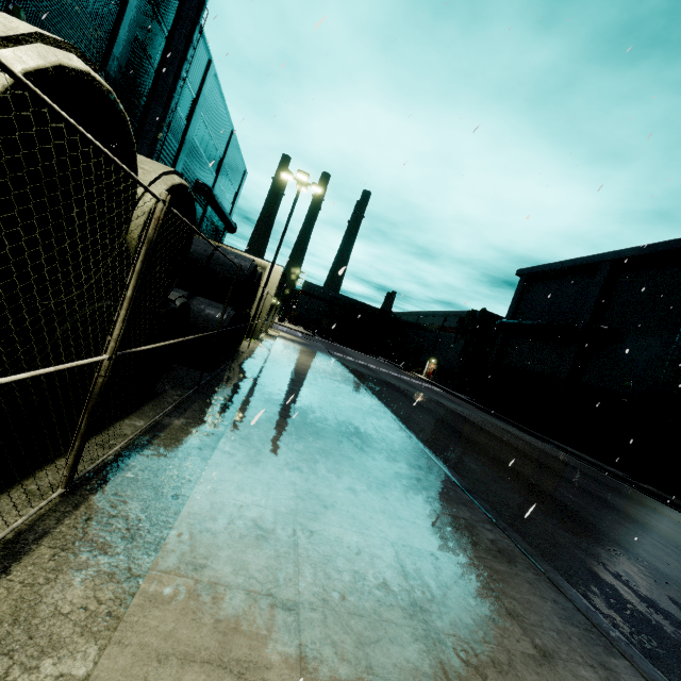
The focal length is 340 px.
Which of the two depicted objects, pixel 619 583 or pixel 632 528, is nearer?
pixel 619 583

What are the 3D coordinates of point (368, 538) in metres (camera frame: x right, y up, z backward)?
(0.35, -2.46, -4.21)

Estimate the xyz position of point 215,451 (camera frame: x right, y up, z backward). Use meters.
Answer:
(-1.84, -1.64, -5.02)

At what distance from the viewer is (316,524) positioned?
4.13 meters

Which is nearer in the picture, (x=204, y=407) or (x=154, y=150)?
(x=204, y=407)

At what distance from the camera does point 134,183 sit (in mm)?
3479

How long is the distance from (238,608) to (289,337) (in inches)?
1213

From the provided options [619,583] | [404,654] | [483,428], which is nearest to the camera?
[404,654]

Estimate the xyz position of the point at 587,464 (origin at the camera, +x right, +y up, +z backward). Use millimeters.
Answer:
(15099, -7566, -20781)

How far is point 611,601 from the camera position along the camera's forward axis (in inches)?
212

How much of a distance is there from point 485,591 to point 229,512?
3.14m

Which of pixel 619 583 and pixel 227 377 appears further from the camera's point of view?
pixel 227 377

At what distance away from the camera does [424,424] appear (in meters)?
14.8

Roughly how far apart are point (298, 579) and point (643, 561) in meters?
9.00

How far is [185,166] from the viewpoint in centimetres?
2238

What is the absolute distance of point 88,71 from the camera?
2.44 metres

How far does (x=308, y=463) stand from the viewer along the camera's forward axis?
19.0 feet

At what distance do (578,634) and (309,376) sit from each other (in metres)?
11.8

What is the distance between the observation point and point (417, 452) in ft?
29.1

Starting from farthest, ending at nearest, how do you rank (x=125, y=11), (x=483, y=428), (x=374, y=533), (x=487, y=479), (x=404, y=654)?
(x=483, y=428)
(x=125, y=11)
(x=487, y=479)
(x=374, y=533)
(x=404, y=654)

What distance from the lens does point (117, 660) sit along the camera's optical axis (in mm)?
2033

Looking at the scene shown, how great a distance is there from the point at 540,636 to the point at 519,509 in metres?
5.24

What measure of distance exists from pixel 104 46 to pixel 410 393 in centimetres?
2382
